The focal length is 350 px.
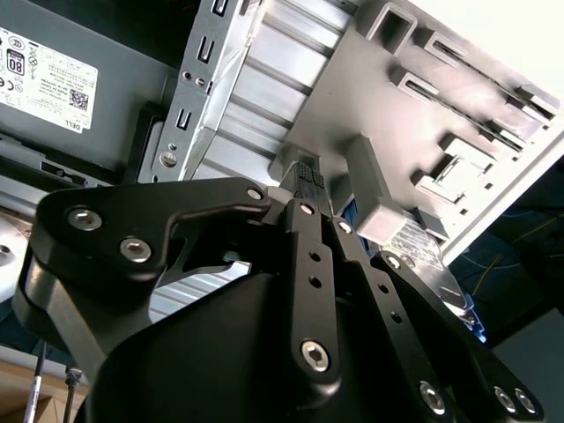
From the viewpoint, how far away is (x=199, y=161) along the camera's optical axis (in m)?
0.31

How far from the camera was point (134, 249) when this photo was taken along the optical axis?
7.2cm

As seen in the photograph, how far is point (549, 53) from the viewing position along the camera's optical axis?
12.28 inches

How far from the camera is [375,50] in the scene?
0.31 meters

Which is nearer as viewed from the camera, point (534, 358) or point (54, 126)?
point (54, 126)

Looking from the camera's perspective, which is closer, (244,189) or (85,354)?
(85,354)

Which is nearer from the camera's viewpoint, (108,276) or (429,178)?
(108,276)

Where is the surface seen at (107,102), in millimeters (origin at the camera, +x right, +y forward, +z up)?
(-97, 195, 60)

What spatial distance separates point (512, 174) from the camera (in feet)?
1.25

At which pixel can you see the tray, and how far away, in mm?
[371, 78], 328 mm

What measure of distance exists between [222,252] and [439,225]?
34.2 centimetres

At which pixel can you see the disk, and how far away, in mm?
(421, 252), 333 mm

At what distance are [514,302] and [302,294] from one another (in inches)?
77.14

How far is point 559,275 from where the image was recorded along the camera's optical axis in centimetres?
131.9

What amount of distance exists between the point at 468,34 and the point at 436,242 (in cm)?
20.0

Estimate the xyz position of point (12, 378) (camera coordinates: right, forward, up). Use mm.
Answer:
(-690, 889, -435)

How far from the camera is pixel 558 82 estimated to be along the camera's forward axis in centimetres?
32.5

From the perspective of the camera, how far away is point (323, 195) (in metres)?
0.15

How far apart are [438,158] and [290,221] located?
12.23 inches
